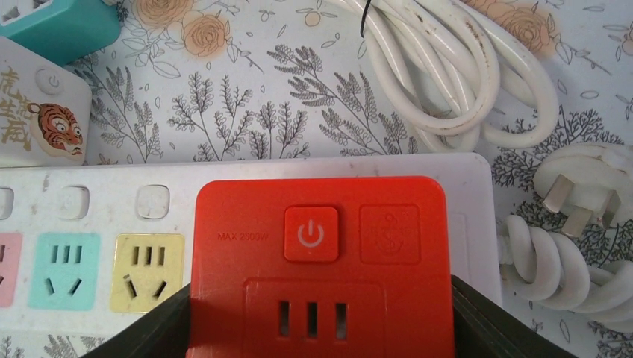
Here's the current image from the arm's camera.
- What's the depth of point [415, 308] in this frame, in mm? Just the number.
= 65
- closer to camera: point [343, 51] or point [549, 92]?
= point [549, 92]
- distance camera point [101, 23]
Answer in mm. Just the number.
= 188
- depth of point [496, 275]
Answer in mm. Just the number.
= 109
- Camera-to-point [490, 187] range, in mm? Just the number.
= 115
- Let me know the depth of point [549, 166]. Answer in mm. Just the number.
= 123
